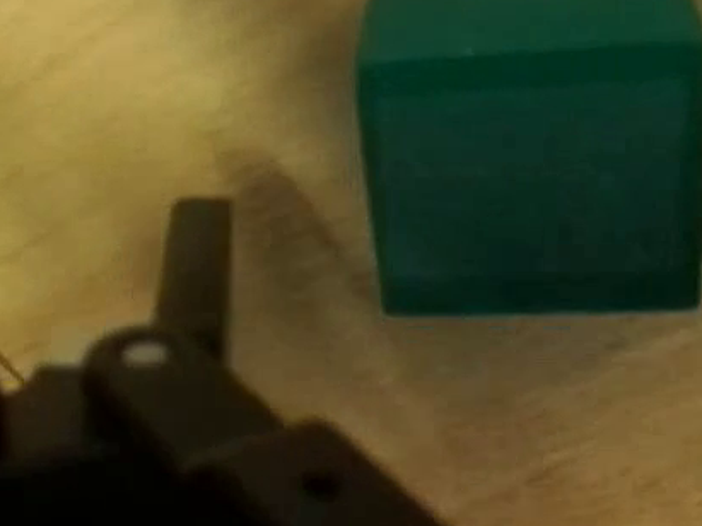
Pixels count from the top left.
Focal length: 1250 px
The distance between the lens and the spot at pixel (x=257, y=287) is 0.20 metres.
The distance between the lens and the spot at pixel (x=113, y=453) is 0.11 metres.
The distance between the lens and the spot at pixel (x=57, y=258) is 0.20 metres.
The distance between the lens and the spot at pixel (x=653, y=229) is 0.15 metres.
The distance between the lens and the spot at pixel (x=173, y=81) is 0.18 metres.
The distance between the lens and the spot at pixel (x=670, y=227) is 0.15 metres.
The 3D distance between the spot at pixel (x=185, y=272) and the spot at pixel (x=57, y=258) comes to 0.06 metres.
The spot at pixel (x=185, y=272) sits 0.14 metres from the camera.
